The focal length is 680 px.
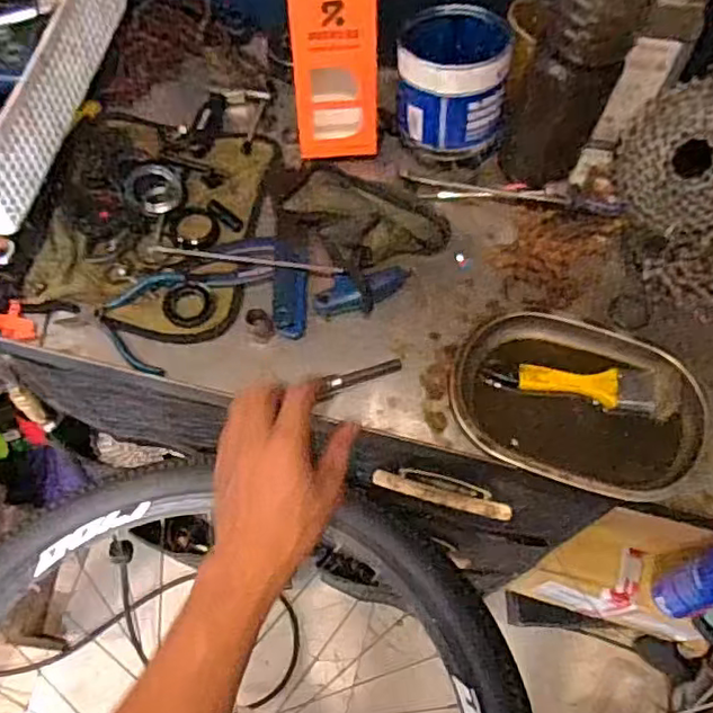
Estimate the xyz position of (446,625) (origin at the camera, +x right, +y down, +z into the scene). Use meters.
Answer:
(0.095, 0.284, 0.681)

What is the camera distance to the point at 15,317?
24.87 inches

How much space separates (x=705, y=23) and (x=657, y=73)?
0.161 ft

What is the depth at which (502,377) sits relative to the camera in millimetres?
608

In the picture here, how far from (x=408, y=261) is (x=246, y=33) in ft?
1.031

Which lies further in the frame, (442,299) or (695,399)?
(442,299)

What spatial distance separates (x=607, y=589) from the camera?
36.12 inches

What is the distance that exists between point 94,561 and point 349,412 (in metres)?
0.958

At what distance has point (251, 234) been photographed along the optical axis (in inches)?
27.07

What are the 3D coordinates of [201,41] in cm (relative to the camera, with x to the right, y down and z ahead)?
(-16.4, -32.4, 76.5)

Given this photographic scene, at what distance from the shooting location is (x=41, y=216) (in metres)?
0.672

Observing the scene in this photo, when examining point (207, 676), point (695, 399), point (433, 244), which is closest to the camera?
point (207, 676)

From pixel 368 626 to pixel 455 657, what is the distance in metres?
0.652

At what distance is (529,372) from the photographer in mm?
600

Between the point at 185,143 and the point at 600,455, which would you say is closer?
the point at 600,455

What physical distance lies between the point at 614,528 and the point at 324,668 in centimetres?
62.8

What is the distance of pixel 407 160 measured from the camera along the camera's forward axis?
2.322ft

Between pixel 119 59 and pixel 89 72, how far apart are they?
0.071m

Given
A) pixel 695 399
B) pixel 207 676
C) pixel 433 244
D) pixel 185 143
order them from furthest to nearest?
pixel 185 143 > pixel 433 244 > pixel 695 399 > pixel 207 676

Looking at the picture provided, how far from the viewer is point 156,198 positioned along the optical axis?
68.0cm

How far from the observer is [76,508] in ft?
2.455

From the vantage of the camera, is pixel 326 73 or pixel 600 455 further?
pixel 326 73

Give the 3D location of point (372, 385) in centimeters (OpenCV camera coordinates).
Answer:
(1.4, 2.9, 60.9)
